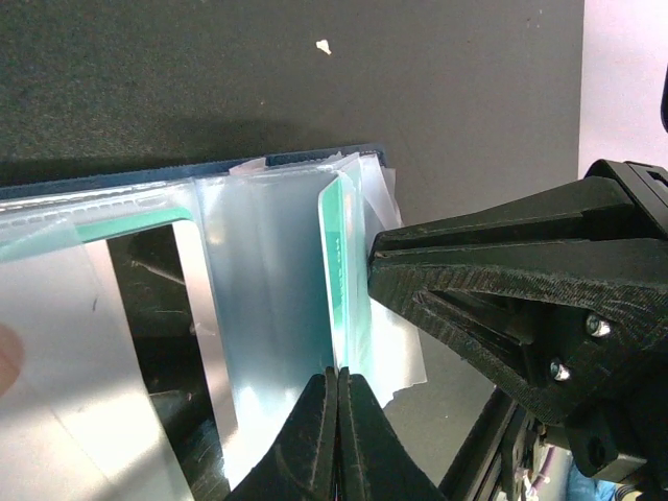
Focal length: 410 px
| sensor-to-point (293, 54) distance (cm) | 11.5 |
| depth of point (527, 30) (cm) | 29.7 |
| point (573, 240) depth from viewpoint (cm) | 12.7 |
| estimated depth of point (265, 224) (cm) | 9.4 |
